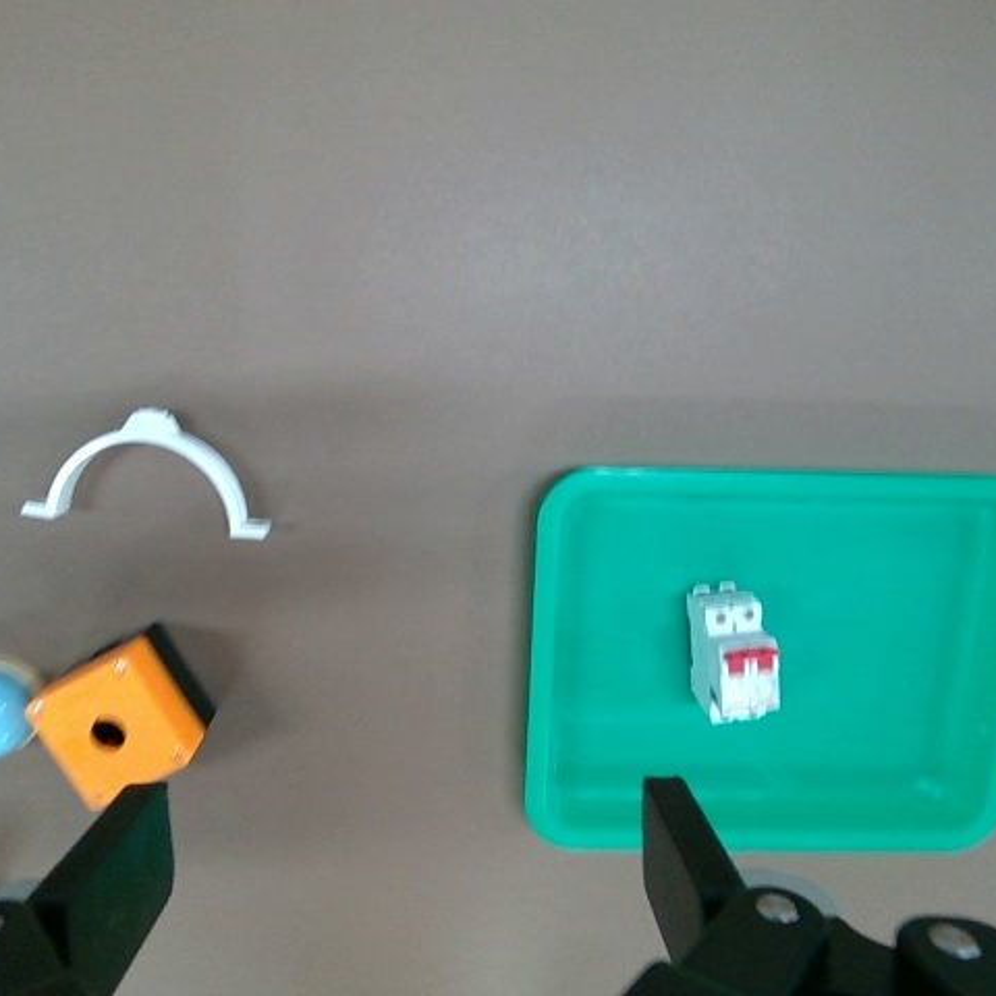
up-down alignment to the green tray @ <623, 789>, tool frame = down 189 mm
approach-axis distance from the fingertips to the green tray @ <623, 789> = 380 mm
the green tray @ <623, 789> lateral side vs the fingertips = right
